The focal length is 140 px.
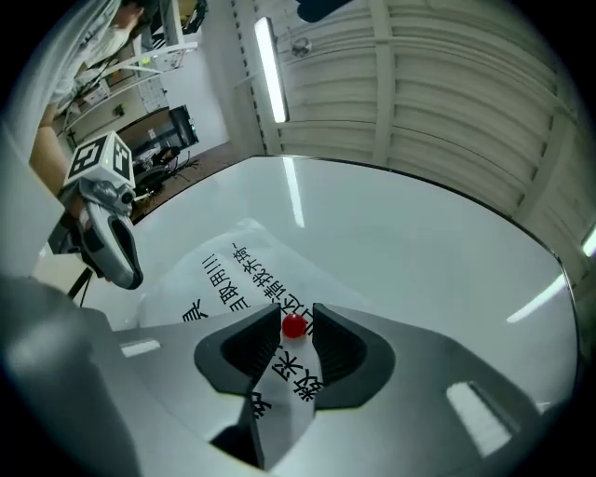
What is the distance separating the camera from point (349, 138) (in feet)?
4.305

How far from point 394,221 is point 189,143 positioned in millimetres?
5687

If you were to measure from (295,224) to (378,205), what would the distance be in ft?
0.429

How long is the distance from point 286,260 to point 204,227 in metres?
0.176

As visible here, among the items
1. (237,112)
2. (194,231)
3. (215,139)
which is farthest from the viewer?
(215,139)

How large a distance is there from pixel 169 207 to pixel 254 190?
12.76 inches

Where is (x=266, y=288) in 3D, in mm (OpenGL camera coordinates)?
(-30, -48, -128)

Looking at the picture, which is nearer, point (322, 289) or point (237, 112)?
point (322, 289)

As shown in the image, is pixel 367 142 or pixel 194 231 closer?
pixel 194 231

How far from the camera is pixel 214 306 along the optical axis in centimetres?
11.8

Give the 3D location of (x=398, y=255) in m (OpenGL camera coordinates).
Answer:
(0.106, -0.020, -0.132)

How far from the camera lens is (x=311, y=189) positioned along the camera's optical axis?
0.259 metres

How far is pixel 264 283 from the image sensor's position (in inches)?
5.19

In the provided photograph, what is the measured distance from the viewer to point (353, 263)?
0.443ft

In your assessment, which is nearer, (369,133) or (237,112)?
(369,133)

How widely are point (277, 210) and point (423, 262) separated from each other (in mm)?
209

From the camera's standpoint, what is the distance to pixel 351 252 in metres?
0.145

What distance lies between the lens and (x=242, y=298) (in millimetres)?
122

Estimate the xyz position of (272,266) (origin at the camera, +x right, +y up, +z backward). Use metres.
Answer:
(-0.027, -0.031, -0.145)

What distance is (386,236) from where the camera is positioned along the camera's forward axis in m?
0.153

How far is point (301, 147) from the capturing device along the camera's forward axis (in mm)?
1813

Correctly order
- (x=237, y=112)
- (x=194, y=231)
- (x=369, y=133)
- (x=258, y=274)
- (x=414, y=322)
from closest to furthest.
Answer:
1. (x=414, y=322)
2. (x=258, y=274)
3. (x=194, y=231)
4. (x=369, y=133)
5. (x=237, y=112)

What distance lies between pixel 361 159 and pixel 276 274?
1.687 meters
